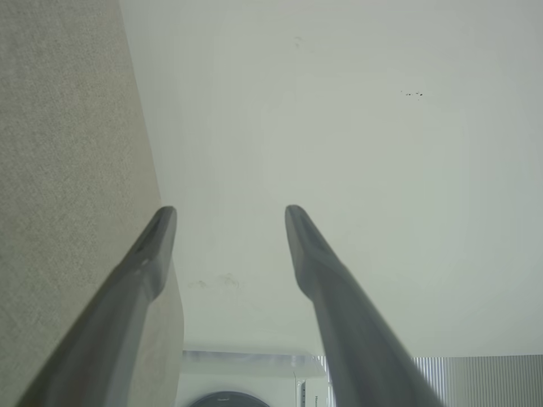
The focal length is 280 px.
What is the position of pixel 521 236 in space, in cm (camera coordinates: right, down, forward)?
(70.2, 9.2, 83.2)

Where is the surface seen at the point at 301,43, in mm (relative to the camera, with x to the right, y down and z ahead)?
(55, -301, 514)

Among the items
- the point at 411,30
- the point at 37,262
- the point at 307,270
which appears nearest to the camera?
the point at 307,270

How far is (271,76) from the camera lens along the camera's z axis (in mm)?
546

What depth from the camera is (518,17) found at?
1.662 feet

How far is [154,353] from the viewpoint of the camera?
0.363 meters

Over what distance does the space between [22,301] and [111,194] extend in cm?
11.4

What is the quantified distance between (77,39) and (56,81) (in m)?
0.045

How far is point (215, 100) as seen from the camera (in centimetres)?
56.7

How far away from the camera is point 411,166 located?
69.0 centimetres

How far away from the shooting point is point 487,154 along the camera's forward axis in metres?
0.676

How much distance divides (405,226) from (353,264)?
0.189m

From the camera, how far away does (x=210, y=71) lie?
1.741 ft

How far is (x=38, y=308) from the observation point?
155 mm

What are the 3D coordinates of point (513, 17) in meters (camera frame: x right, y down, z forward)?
(0.437, -0.335, 0.507)

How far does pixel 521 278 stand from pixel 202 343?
1139 mm

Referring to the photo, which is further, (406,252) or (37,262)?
(406,252)

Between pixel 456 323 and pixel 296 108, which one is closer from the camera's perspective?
pixel 296 108

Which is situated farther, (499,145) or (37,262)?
(499,145)

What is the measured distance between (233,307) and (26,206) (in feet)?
3.167

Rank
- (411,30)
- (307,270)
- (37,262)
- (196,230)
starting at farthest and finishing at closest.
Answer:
(196,230) > (411,30) > (37,262) > (307,270)

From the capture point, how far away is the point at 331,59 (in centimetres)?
53.6

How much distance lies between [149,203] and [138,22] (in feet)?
1.234
